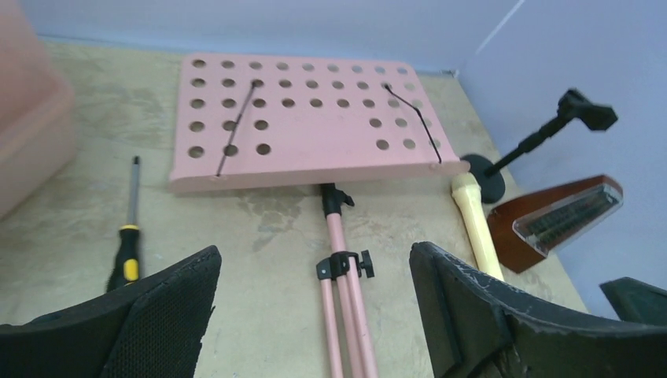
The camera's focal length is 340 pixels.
Question: How far does the hand need to go straight ahead to be even with the screwdriver? Round it. Say it as you would aloud.
Answer: Nine centimetres.

Question: The screwdriver, relative to the gripper: left side or right side?
Answer: Left.

